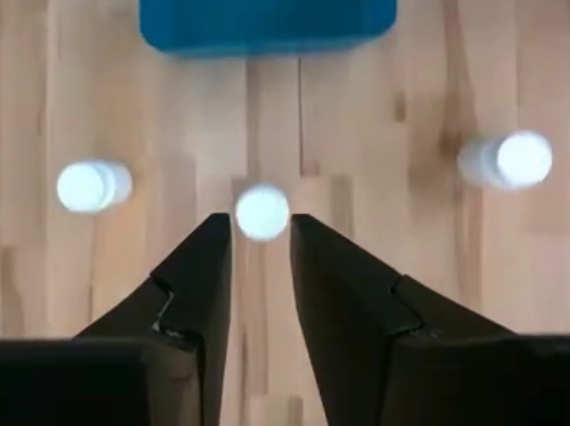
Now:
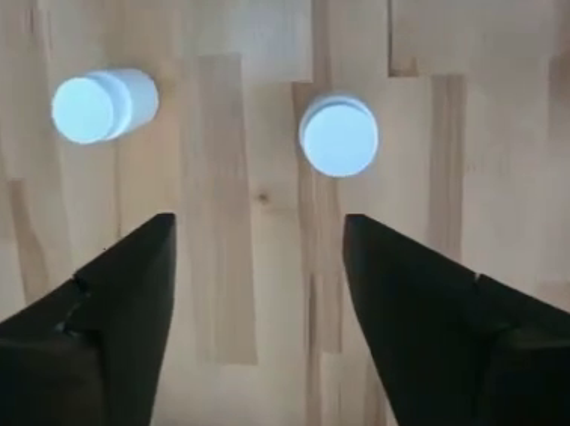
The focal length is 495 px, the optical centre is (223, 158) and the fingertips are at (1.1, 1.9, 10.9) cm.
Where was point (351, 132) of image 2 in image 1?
[274, 208]
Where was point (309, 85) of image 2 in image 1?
[244, 180]
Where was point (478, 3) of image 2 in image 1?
[359, 129]
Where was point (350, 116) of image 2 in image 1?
[273, 196]
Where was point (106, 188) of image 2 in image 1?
[83, 254]
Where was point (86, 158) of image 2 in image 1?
[69, 230]
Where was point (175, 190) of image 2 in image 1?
[139, 256]
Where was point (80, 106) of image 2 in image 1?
[80, 182]
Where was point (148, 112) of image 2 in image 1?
[124, 194]
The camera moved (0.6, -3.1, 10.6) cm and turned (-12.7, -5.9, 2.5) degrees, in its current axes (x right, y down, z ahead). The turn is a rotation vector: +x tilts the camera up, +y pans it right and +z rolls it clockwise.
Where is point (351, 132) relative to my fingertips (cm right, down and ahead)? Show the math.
In image 1: (274, 208)
Lens distortion: small
Corrected for the turn = (274, 208) rotated by (12.7, 5.9, -2.5) degrees = (326, 94)
Parallax in y = 94 − 132 = -38 px
Pixels from centre = 94 − 158 = -64 px
Depth = (focal length × move down − pixels from centre × move ahead) / parallax = (495 × (-3.1) − (-64) × 10.6) / (-38) = (-1534.5 − (-678.4)) / (-38) = -856.1 / (-38) = 22.5 cm
Right of the camera = (x − centre x) × depth / focal length = (351 − 223) × 22.5 / 495 = 5.8 cm
Down from the camera = (y − centre y) × depth / focal length = (132 − 158) × 22.5 / 495 = -1.2 cm
From the fingertips = (right, down, depth) − fingertips = (5.8, -1.2, 22.5) − (1.1, 1.9, 10.9) = (4.7, -3.1, 11.6) cm
Would the fingertips close on that exact spot? no
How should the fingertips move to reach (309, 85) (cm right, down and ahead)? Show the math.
In image 1: (244, 180)
Lens distortion: small
Corrected for the turn = (244, 180) rotated by (12.7, 5.9, -2.5) degrees = (295, 67)
Parallax in y = 67 − 85 = -18 px
Pixels from centre = 67 − 158 = -91 px
Depth = (focal length × move down − pixels from centre × move ahead) / parallax = (495 × (-3.1) − (-91) × 10.6) / (-18) = (-1534.5 − (-964.6)) / (-18) = -569.9 / (-18) = 31.7 cm
Right of the camera = (x − centre x) × depth / focal length = (309 − 223) × 31.7 / 495 = 5.5 cm
Down from the camera = (y − centre y) × depth / focal length = (85 − 158) × 31.7 / 495 = -4.7 cm
From the fingertips = (right, down, depth) − fingertips = (5.5, -4.7, 31.7) − (1.1, 1.9, 10.9) = (4.4, -6.6, 20.8) cm
Would the fingertips close on that exact spot? no
